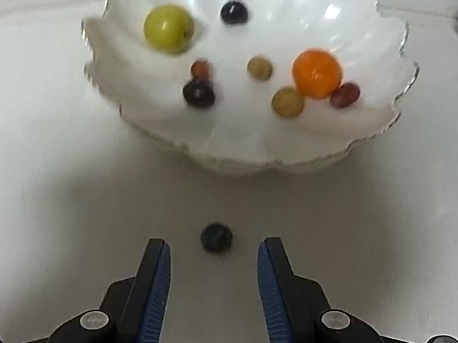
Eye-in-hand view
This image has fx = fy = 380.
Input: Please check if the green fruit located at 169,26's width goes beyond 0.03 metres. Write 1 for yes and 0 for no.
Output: 1
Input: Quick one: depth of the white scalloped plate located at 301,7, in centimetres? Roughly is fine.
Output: 38 centimetres
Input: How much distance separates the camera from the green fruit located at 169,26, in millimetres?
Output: 329 millimetres
